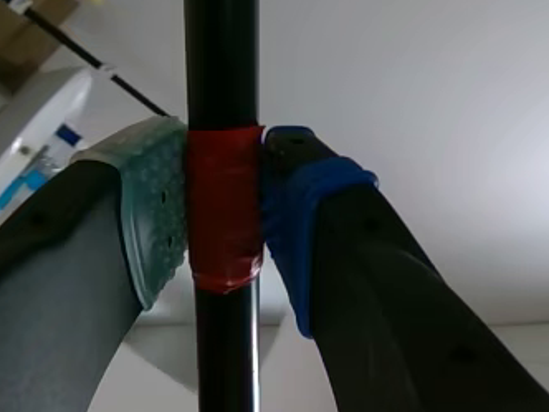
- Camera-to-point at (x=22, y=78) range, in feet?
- 7.3 ft
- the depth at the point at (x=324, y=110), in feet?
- 6.8 ft
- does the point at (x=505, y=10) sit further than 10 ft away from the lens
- no
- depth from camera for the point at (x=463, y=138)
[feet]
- 6.1 ft
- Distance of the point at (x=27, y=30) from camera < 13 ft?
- yes
